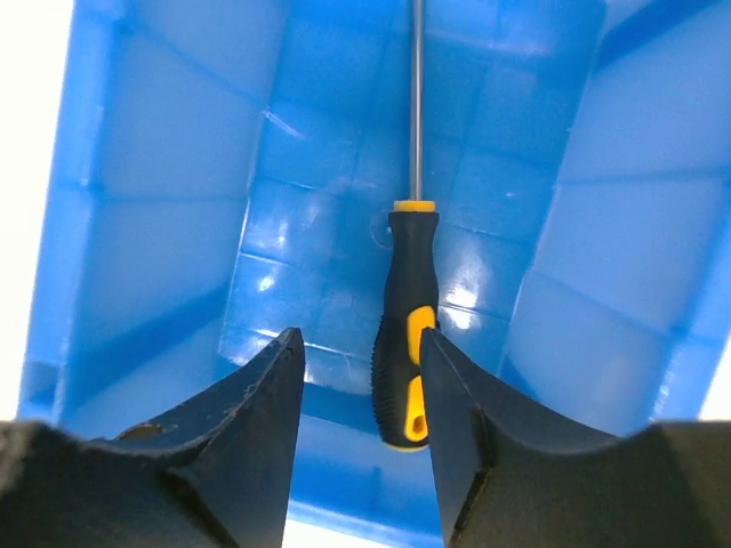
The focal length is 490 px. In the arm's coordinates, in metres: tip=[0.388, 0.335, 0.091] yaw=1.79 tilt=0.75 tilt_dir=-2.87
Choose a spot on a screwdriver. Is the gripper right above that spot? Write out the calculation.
Screwdriver: pixel (408, 319)
Going straight down, the gripper lands at: (372, 296)
Gap right in the picture ≈ 0.015 m
Gap up in the picture ≈ -0.005 m
Picture right, in the arm's axes = (cos(yaw), sin(yaw)) = (cos(1.79), sin(1.79)) = (-0.217, 0.976)
Picture up, in the arm's axes = (-sin(yaw), cos(yaw)) = (-0.976, -0.217)
Move = gap right · picture right + gap up · picture up = 0.015 · (-0.217, 0.976) + (-0.005) · (-0.976, -0.217) = (0.002, 0.016) m
Target = tip + move = (0.388, 0.335) + (0.002, 0.016) = (0.390, 0.351) m
Length of the move = √(0.002² + 0.016²) = 0.016 m
Lined up (within 0.02 m)? 0.016 < 0.02, so yes
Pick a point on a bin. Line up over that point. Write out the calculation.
Bin: pixel (624, 109)
Going straight down, the gripper lands at: (372, 296)
Gap right in the picture ≈ 0.087 m
Gap up in the picture ≈ 0.072 m
Picture right, in the arm's axes = (cos(yaw), sin(yaw)) = (cos(1.79), sin(1.79)) = (-0.217, 0.976)
Picture up, in the arm's axes = (-sin(yaw), cos(yaw)) = (-0.976, -0.217)
Move = gap right · picture right + gap up · picture up = 0.087 · (-0.217, 0.976) + 0.072 · (-0.976, -0.217) = (-0.089, 0.069) m
Target = tip + move = (0.388, 0.335) + (-0.089, 0.069) = (0.299, 0.404) m
Length of the move = √((-0.089)² + 0.069²) = 0.113 m
Lined up before the move (within 0.02 m)? 0.113 ≥ 0.02, so no
